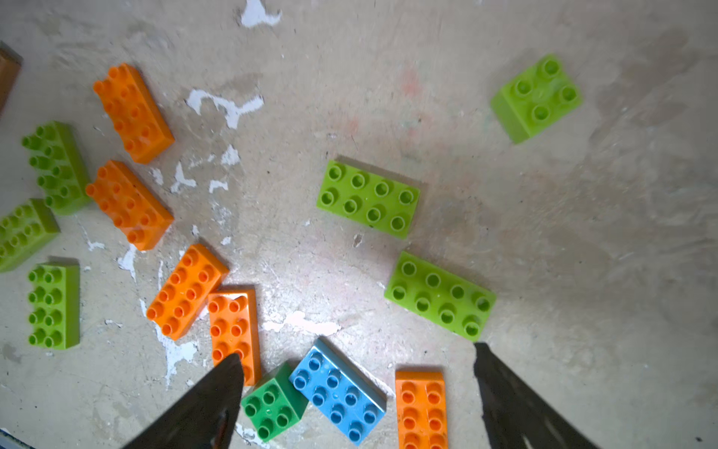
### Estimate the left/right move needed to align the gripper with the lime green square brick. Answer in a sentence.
Taken left-right from the claw, the lime green square brick is located 99 mm right.

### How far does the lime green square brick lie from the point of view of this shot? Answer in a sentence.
The lime green square brick appears at a camera distance of 141 mm.

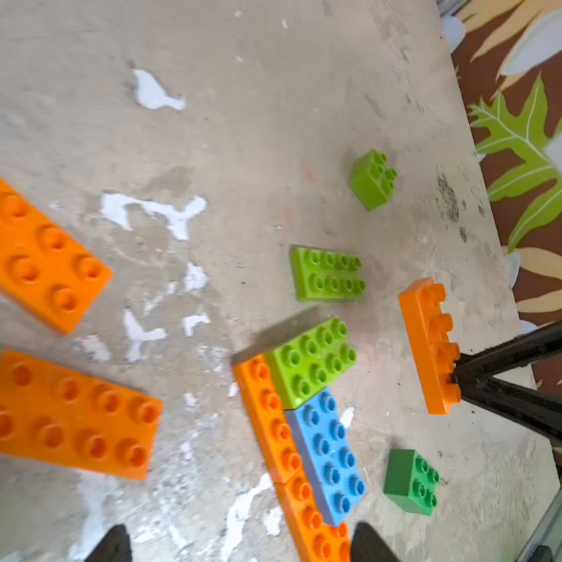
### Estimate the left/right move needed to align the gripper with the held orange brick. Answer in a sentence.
Taken left-right from the claw, the held orange brick is located 97 mm right.

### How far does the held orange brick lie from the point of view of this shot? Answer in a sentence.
The held orange brick appears at a camera distance of 197 mm.

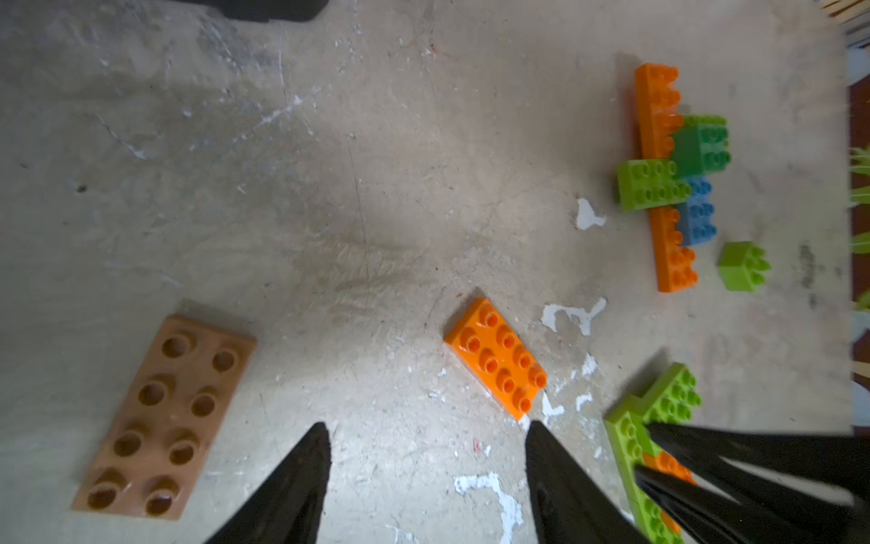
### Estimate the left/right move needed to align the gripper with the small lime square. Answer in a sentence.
Taken left-right from the claw, the small lime square is located 279 mm right.

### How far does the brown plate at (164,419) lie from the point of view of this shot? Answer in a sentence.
The brown plate appears at a camera distance of 109 mm.

